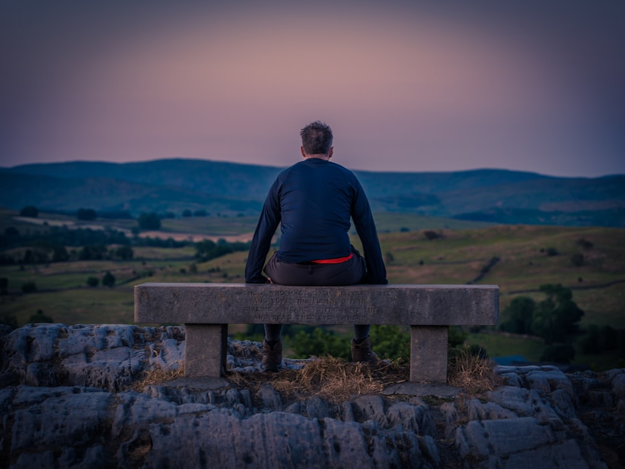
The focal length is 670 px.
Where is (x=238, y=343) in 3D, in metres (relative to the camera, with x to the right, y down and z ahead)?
(-1.05, 1.55, 9.49)

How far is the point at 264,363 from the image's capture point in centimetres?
822

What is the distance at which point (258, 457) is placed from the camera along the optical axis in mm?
5847

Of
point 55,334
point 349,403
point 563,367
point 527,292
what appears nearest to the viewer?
point 349,403

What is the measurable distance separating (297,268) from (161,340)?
2.81 metres

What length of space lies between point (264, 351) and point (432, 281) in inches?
2732

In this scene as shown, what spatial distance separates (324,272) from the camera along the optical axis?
23.9ft

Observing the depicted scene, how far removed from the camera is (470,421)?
6.47 meters

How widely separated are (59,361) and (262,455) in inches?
136

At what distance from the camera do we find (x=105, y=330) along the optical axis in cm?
885

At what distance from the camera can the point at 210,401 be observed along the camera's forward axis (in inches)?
275

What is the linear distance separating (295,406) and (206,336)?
1360mm

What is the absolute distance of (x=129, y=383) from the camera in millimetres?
7809

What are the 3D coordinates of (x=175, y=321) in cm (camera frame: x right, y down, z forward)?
(-148, 94, 727)

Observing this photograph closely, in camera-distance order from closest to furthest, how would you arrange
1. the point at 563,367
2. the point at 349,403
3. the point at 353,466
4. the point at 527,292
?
the point at 353,466 < the point at 349,403 < the point at 563,367 < the point at 527,292

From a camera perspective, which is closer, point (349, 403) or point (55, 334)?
point (349, 403)

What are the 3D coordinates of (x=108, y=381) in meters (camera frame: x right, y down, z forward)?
(-2.39, 1.71, 7.84)

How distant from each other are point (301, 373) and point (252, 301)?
109cm

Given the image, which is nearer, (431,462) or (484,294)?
(431,462)

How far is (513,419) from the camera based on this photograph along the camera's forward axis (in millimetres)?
6306

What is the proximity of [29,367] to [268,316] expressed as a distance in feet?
9.47

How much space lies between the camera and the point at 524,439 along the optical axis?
608 cm

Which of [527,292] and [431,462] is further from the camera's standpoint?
[527,292]
